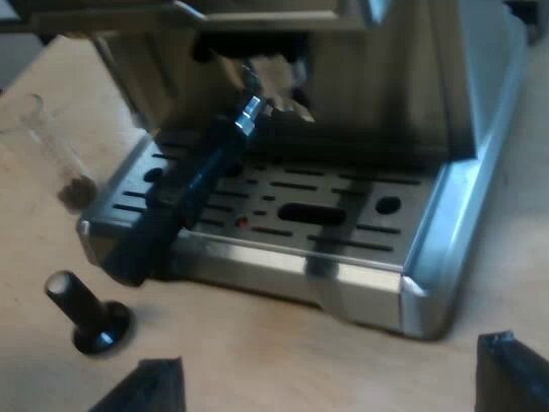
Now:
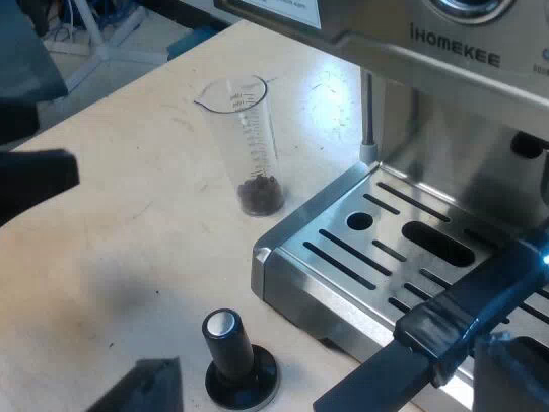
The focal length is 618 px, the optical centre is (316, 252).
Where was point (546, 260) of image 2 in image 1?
[239, 125]
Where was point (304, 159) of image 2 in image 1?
[111, 156]
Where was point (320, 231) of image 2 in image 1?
[124, 193]
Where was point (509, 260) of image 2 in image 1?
[214, 132]
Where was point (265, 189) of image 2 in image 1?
[80, 187]
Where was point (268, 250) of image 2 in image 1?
[86, 222]
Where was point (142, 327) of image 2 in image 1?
[10, 329]
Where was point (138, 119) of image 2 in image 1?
out of view
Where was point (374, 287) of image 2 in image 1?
hidden
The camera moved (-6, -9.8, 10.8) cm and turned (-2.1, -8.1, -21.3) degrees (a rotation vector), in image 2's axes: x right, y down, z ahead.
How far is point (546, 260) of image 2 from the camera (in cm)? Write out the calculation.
Match in image 1: (239, 125)
Lens distortion: small
Corrected for the turn = (239, 125) rotated by (2.1, 8.1, 21.3) degrees = (380, 99)
Shift in x = 380 - 546 = -166 px
Pixels from centre = 380 - 316 = 64 px
Depth = (focal length * move right - pixels from centre * move ahead) / shift = (618 * (-6) - 64 * 10.8) / (-166) = (-3708 - 691.2) / (-166) = -4399.2 / (-166) = 26.5 cm
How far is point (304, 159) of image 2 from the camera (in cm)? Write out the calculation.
Match in image 1: (111, 156)
Lens distortion: small
Corrected for the turn = (111, 156) rotated by (2.1, 8.1, 21.3) degrees = (252, 86)
Shift in y = 86 - 159 = -73 px
Pixels from centre = 86 - 252 = -166 px
Depth = (focal length * move down - pixels from centre * move ahead) / shift = (618 * (-9.8) - (-166) * 10.8) / (-73) = (-6056.4 - (-1792.8)) / (-73) = -4263.6 / (-73) = 58.4 cm
